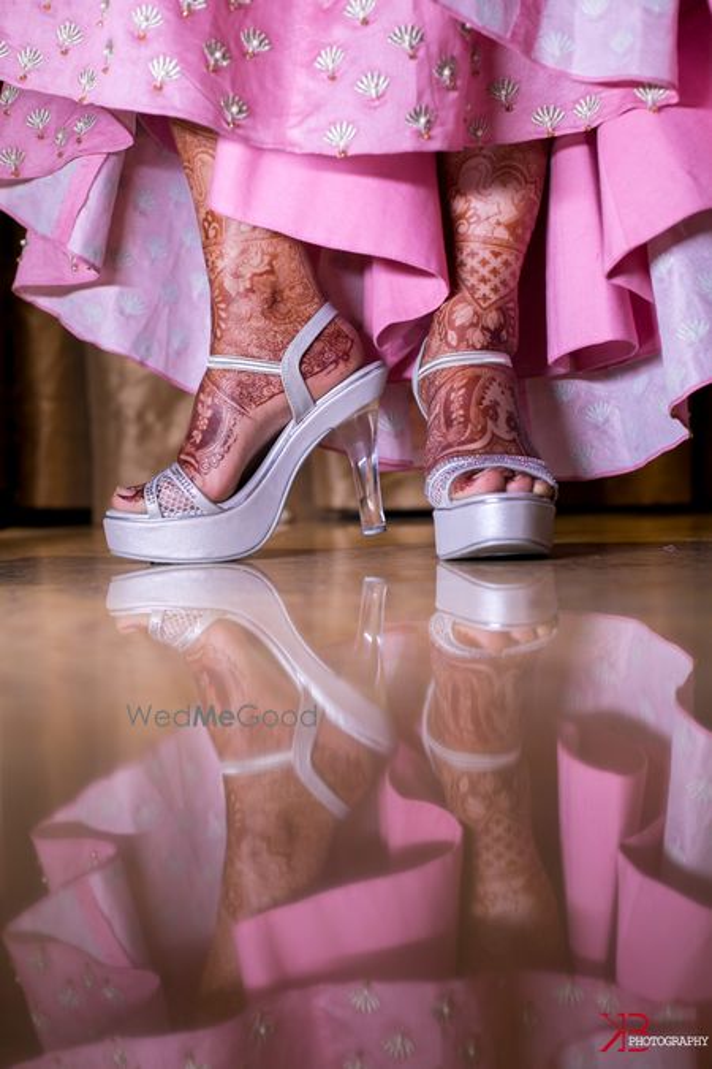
Q1. How far from the silver high heel sandal at (272, 479) is the ankle strap at (285, 363)? (Unit: m)
A1. They're about 0.09 metres apart.

Q2. Give an estimate of the distance between the toe strap at (480, 464) and pixel (263, 15). (Unit: m)
A2. I'd say 0.35 metres.

Q3. what depth is the silver high heel sandal at (272, 479) at
(Unit: m)
A3. Roughly 1.36 metres.

Q4. Judging from the image, how far is pixel (657, 170) from pixel (364, 303)? (Unit: m)
A4. Just about 0.26 metres.

